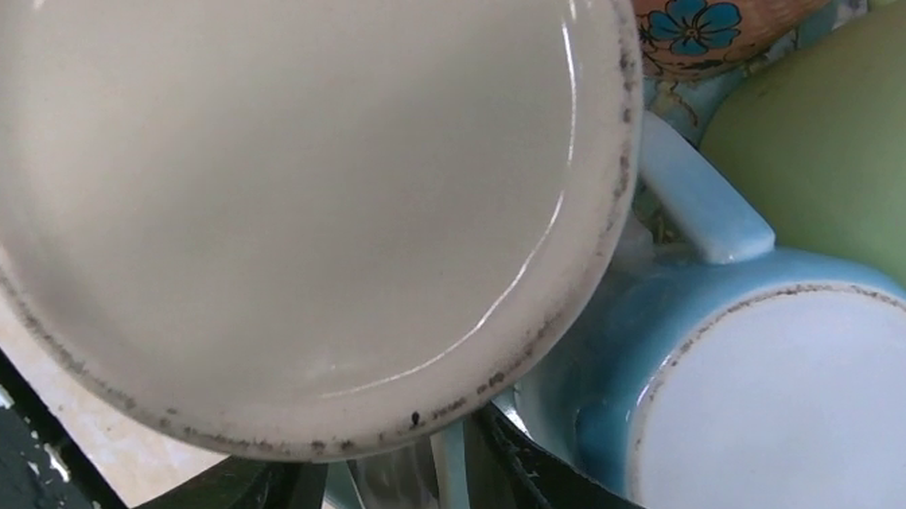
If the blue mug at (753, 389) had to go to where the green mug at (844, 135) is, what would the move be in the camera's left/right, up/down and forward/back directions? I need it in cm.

right: 3.1 cm, then up: 5.5 cm, then forward: 1.7 cm

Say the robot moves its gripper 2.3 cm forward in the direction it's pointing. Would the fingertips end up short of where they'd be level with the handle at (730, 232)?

no

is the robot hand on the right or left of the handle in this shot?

left

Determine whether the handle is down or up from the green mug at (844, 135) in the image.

down

